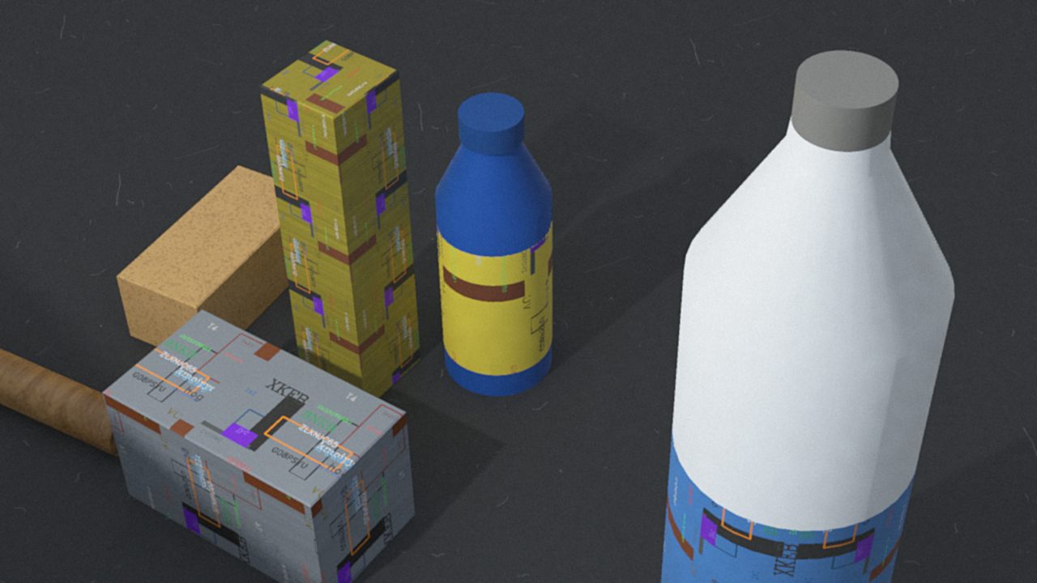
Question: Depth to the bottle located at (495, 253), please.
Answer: Approximately 75.8 cm.

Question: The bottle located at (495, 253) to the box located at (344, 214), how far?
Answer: Roughly 7.4 cm in a straight line.

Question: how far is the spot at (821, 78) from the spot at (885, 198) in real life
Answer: Best guess: 4.3 cm.

